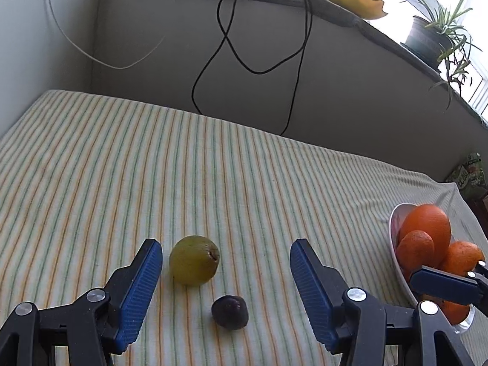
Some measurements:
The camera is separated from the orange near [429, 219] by 8.3 in.
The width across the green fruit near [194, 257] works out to 1.2 in.
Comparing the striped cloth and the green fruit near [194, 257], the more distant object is the striped cloth.
